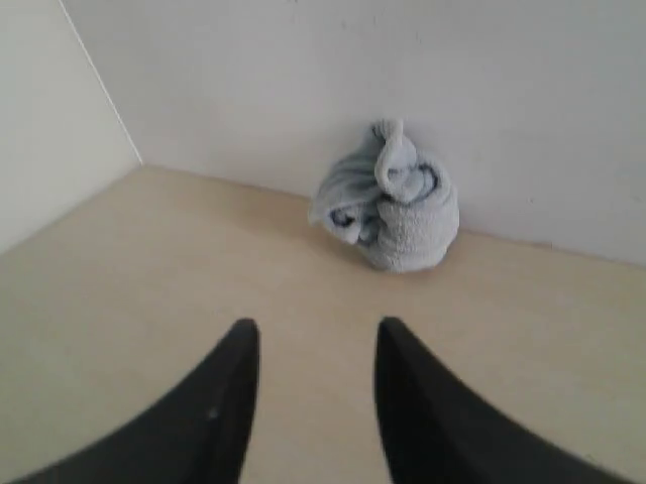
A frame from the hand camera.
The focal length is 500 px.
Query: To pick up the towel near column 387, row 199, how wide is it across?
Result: Something like 16.4 centimeters.
